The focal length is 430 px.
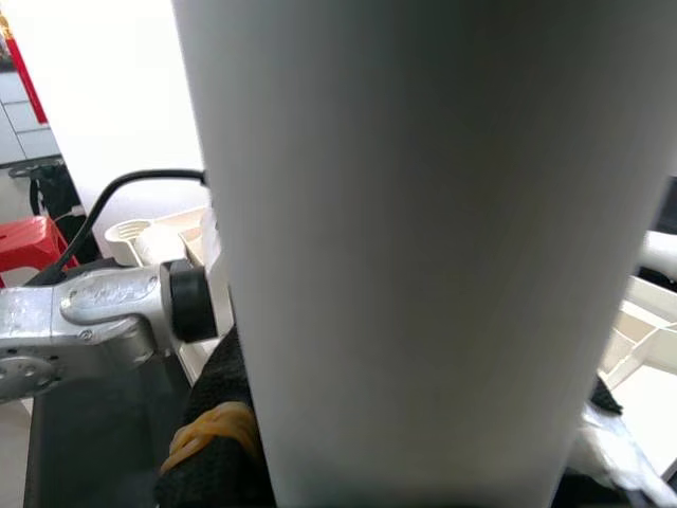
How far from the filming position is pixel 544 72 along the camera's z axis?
32mm

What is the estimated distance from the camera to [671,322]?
35.8cm

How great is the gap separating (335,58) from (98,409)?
411 millimetres

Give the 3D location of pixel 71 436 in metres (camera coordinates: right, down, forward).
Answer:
(-0.209, 0.147, 0.341)

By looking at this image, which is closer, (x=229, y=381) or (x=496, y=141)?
(x=496, y=141)

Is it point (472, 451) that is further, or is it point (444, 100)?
point (472, 451)

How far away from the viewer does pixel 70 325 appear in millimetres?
226

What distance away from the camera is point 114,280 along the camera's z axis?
0.235 metres

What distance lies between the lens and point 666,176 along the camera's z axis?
4.1 centimetres

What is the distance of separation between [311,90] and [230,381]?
52 mm

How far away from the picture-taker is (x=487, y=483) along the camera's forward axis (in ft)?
0.209

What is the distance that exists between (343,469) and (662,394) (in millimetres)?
350

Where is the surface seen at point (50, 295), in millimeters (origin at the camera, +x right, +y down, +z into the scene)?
(-154, 24, 231)

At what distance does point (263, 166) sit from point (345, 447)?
4.1 centimetres

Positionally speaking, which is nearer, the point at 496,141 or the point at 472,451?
the point at 496,141

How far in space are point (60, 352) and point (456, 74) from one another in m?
0.256

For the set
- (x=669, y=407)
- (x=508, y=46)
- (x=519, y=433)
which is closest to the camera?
(x=508, y=46)

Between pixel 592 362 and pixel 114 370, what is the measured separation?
0.245 m

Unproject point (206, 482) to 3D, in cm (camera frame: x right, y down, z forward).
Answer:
(-1.9, 3.5, 6.4)

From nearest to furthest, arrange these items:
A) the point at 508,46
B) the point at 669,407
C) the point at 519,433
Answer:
the point at 508,46 → the point at 519,433 → the point at 669,407

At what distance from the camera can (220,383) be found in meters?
0.073

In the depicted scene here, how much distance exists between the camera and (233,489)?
6.5 cm

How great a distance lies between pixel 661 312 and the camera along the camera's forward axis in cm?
37.5
